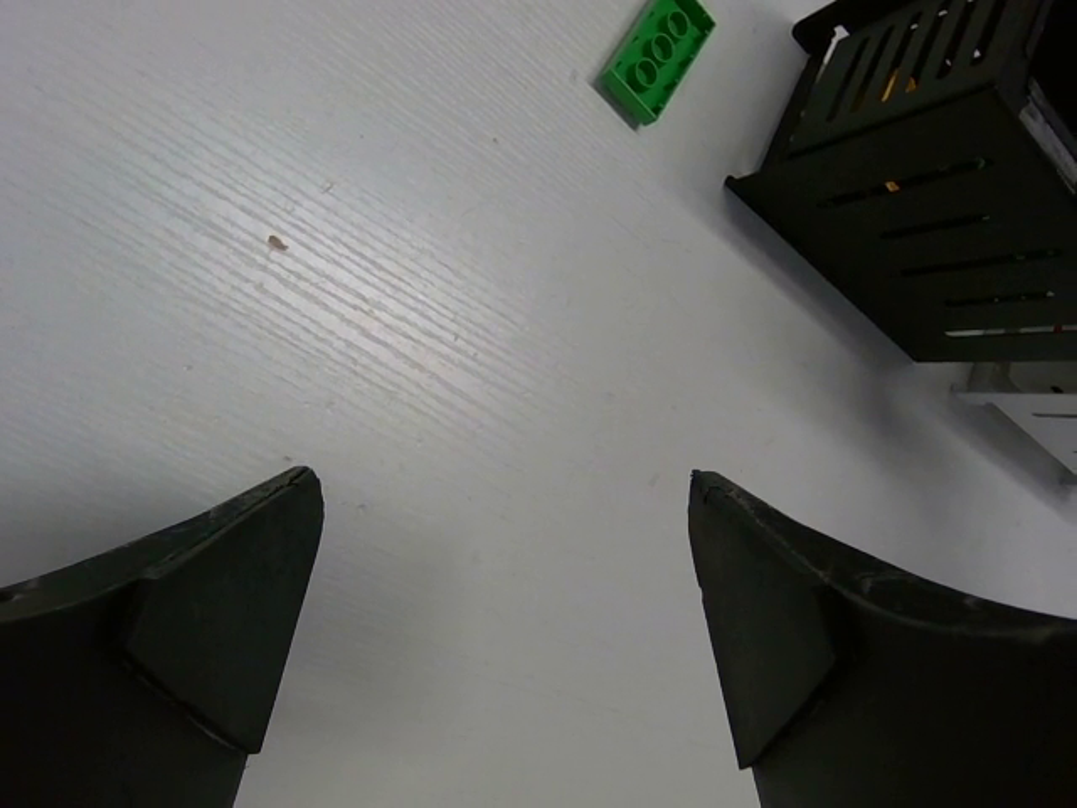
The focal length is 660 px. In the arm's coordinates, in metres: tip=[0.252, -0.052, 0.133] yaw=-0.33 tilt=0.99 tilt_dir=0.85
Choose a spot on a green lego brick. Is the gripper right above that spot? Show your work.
Green lego brick: pixel (657, 54)
Spot straight below the gripper: (354, 451)
Error right in the picture: about 0.137 m
Error up in the picture: about 0.184 m
Picture right, in the arm's axes = (cos(yaw), sin(yaw)) = (cos(-0.33), sin(-0.33)) = (0.946, -0.324)
Picture up, in the arm's axes = (-sin(yaw), cos(yaw)) = (0.324, 0.946)
Move = error right * picture right + error up * picture up = 0.137 * (0.946, -0.324) + 0.184 * (0.324, 0.946) = (0.189, 0.130) m
Target = tip + move = (0.252, -0.052) + (0.189, 0.130) = (0.441, 0.078) m
Length of the move = sqrt(0.189^2 + 0.130^2) = 0.229 m
Lined up (within 0.02 m)? 0.229 >= 0.02, so no
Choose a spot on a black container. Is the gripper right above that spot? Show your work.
Black container: pixel (917, 175)
Spot straight below the gripper: (354, 451)
Error right in the picture: about 0.208 m
Error up in the picture: about 0.115 m
Picture right, in the arm's axes = (cos(yaw), sin(yaw)) = (cos(-0.33), sin(-0.33)) = (0.946, -0.324)
Picture up, in the arm's axes = (-sin(yaw), cos(yaw)) = (0.324, 0.946)
Move = error right * picture right + error up * picture up = 0.208 * (0.946, -0.324) + 0.115 * (0.324, 0.946) = (0.234, 0.041) m
Target = tip + move = (0.252, -0.052) + (0.234, 0.041) = (0.486, -0.011) m
Length of the move = sqrt(0.234^2 + 0.041^2) = 0.238 m
Lined up (within 0.02 m)? 0.238 >= 0.02, so no
